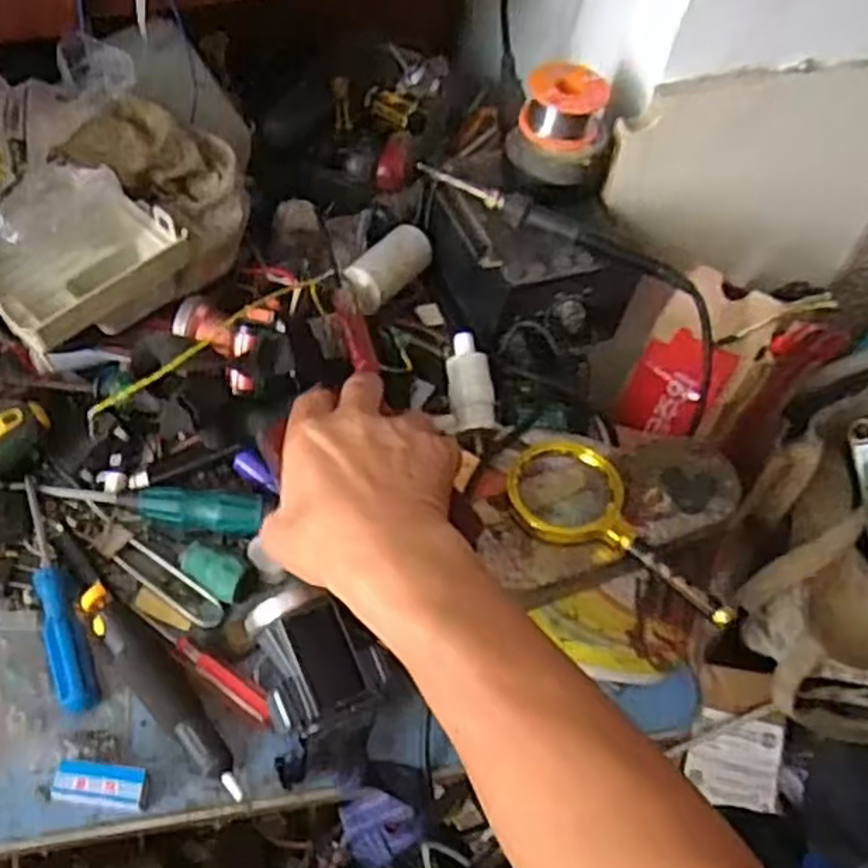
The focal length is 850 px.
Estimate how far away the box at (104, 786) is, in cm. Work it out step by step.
Edge pixels: (51, 780), (146, 791)
Physical size ≈ 5.4 cm
Size in the image = √((146 - 51)² + (791 - 780)²) = 96 px
Depth = focal length × physical size / size in the image = 850 × 5.4 / 96 = 47.8 cm
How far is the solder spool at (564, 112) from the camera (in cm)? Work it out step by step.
Edge pixels: (521, 107), (608, 106)
Physical size ≈ 6.0 cm
Size in the image = √((608 - 521)² + (107 - 106)²) = 87 px
Depth = focal length × physical size / size in the image = 850 × 6.0 / 87 = 58.6 cm
